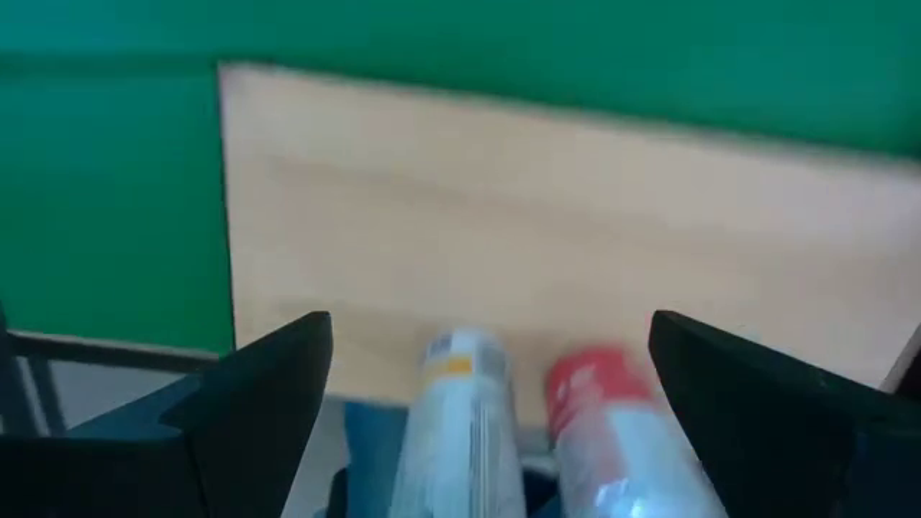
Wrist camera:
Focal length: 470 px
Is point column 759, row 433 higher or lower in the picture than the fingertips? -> Lower
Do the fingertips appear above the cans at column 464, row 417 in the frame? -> Yes
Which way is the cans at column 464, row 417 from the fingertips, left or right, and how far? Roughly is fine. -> Left by 1 cm
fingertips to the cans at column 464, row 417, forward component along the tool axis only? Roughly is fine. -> 8 cm
